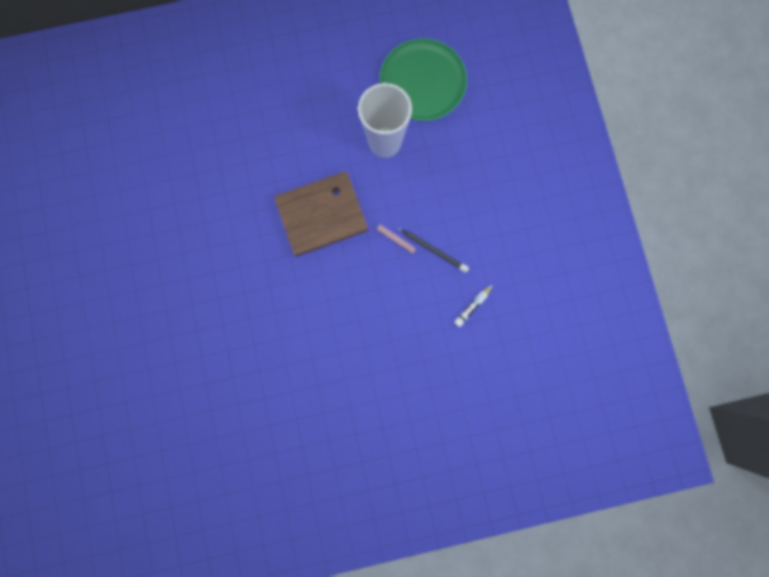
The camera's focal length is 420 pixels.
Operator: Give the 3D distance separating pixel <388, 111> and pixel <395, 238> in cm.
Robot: 20.3 cm
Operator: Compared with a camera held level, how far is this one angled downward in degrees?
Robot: 83 degrees
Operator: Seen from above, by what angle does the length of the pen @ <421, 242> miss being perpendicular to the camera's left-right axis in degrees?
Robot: 57 degrees
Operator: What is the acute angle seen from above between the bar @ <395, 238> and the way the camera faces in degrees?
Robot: 55 degrees
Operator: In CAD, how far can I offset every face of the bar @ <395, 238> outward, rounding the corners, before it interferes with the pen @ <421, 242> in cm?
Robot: 0.9 cm
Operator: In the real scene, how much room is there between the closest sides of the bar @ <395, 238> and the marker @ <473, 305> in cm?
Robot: 12.5 cm
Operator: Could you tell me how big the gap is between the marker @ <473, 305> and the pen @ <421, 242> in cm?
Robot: 4.0 cm
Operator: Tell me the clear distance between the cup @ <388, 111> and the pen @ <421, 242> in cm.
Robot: 12.6 cm
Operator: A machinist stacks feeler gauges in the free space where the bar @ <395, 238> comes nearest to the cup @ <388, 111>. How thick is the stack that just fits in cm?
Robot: 11.9 cm
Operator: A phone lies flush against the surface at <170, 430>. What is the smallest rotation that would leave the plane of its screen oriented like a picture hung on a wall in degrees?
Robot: 90 degrees
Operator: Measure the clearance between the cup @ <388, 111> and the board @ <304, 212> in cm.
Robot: 5.6 cm
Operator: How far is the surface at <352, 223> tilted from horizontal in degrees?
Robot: 1 degree
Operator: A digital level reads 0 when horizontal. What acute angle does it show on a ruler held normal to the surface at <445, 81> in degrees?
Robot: 90 degrees
